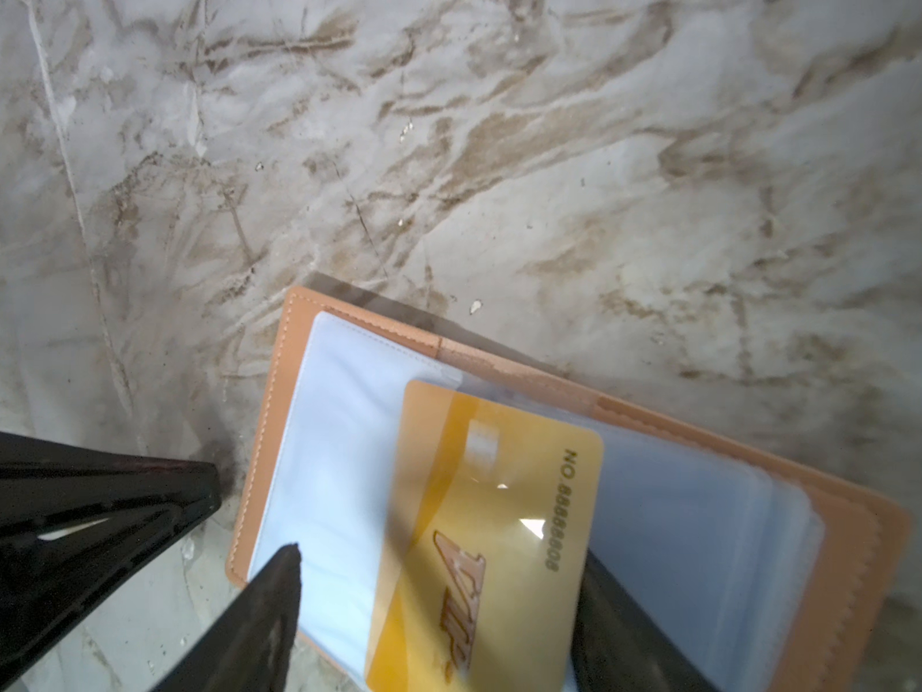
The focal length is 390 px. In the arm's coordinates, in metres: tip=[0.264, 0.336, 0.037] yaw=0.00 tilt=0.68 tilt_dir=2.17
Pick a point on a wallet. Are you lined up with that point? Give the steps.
Wallet: at (864, 520)
Where the gripper would land if lowered vertically: (439, 560)
Offset right in the image ≈ 0.087 m
Offset up in the image ≈ 0.016 m
Image right, in the arm's axes = (cos(yaw), sin(yaw)) = (cos(0.00), sin(0.00)) = (1.000, 0.000)
Image up, in the arm's axes = (-sin(yaw), cos(yaw)) = (0.000, 1.000)
Move = offset right × image right + offset up × image up = 0.087 × (1.000, 0.000) + 0.016 × (0.000, 1.000) = (0.087, 0.016) m
Goal = tip + move = (0.264, 0.336) + (0.087, 0.016) = (0.351, 0.352) m
Distance to move = √(0.087² + 0.016²) = 0.088 m
Lined up (within 0.02 m)? 0.088 ≥ 0.02, so no
